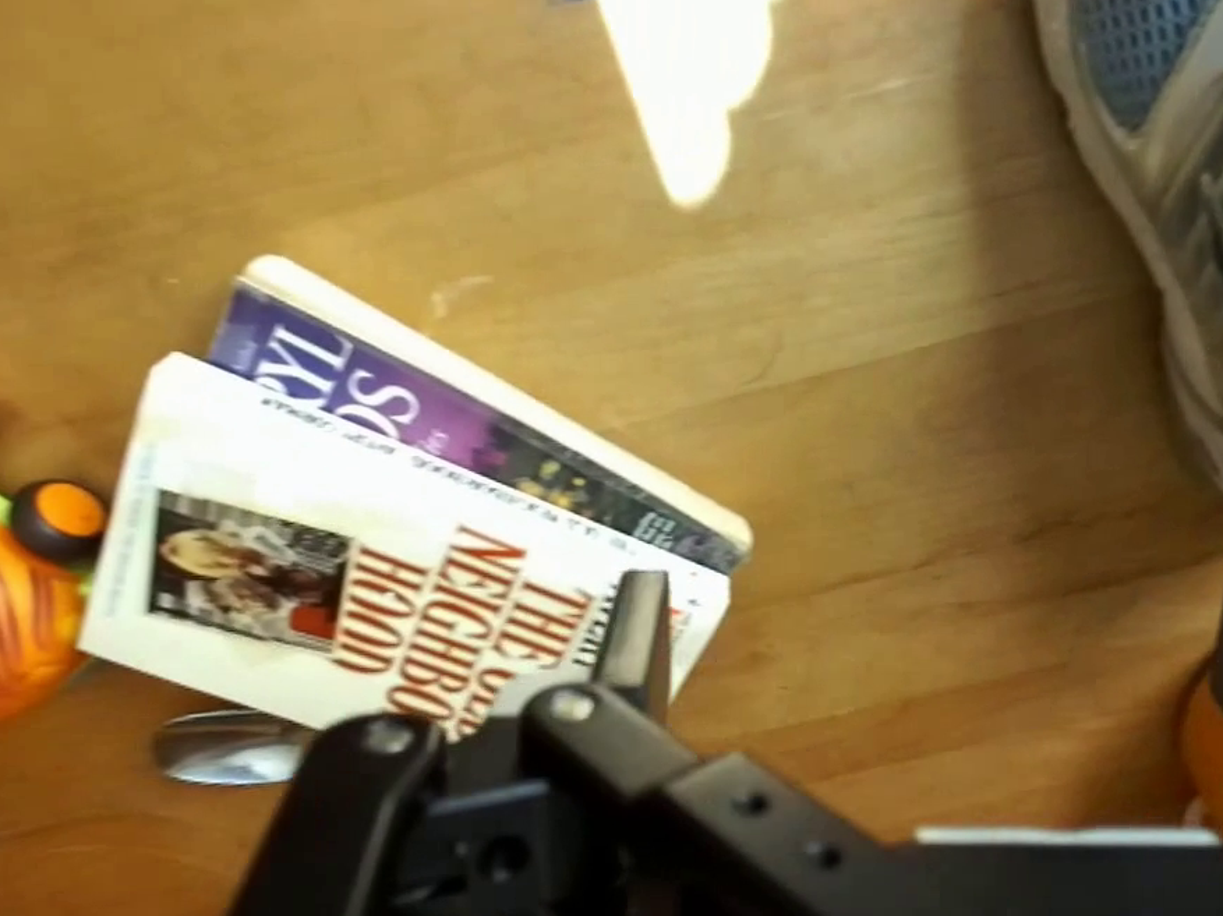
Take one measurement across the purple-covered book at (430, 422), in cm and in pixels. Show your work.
Physical span ≈ 16.8 cm
Endpoints: (224, 319), (729, 572)
Span in the image = √((729 - 224)² + (572 - 319)²) = 565 px
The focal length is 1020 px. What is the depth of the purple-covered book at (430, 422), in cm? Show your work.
Distance from the camera = focal length × physical span / span in the image = 1020 × 16.8 / 565 = 30.3 cm
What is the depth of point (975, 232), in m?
0.314
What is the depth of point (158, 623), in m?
0.326
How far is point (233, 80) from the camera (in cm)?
29.0
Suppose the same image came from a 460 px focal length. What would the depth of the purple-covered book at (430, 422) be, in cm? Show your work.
Distance from the camera = focal length × physical span / span in the image = 460 × 16.8 / 565 = 13.7 cm
